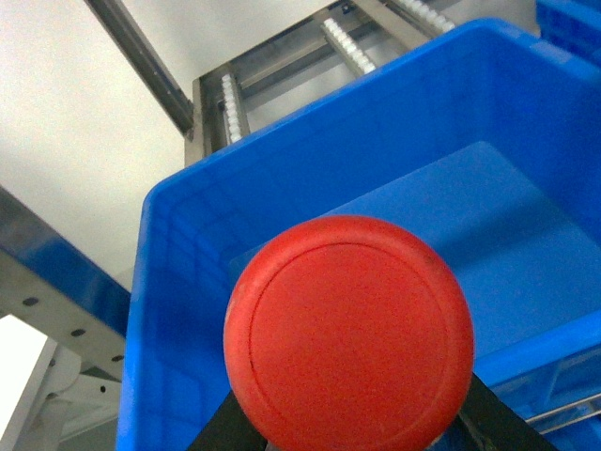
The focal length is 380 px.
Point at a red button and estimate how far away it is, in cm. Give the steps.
Pixel: (348, 334)
Edge pixels: (223, 333), (473, 333)
Span in the image = 473 - 223 = 250 px
True span ≈ 4.1 cm
Depth = focal length × true span / span in the image = 380 × 4.1 / 250 = 6.2 cm
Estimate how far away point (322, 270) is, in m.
0.06
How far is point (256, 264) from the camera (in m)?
0.06
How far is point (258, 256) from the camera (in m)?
0.07
